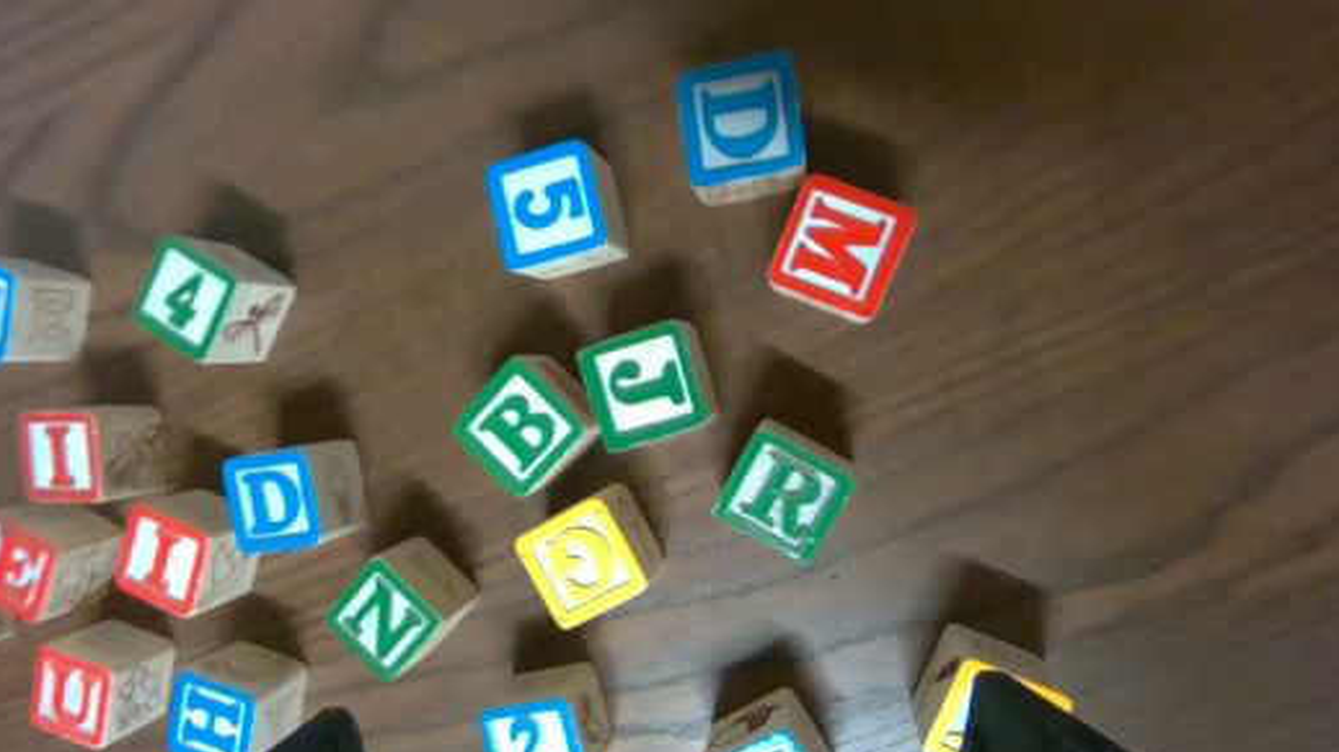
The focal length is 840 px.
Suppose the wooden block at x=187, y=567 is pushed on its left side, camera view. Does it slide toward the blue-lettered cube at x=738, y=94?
yes
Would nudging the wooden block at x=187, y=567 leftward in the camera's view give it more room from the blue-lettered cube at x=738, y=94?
yes
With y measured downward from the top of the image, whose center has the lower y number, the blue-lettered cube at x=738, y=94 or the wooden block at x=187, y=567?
the blue-lettered cube
